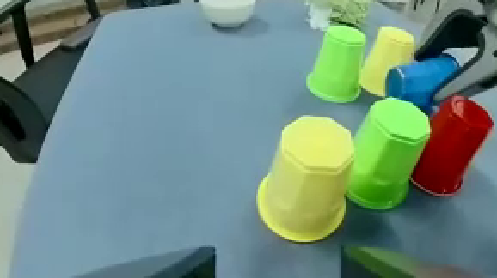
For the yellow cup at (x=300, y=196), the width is 5 centimetres.
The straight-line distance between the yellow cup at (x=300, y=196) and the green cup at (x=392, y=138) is 8 centimetres.
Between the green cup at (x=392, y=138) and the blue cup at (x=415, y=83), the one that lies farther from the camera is the blue cup.
